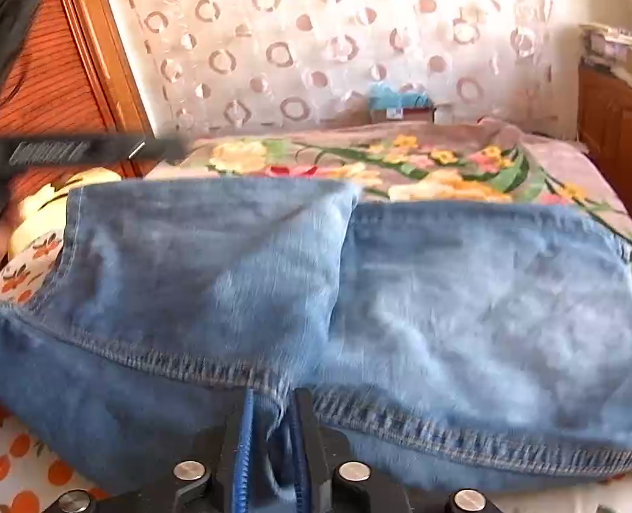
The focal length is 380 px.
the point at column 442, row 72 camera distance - 164.8 cm
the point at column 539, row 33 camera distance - 137.6 cm
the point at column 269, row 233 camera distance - 24.2 cm
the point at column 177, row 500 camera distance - 6.0 cm
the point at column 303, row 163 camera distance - 110.1 cm
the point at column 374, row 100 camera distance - 176.2 cm
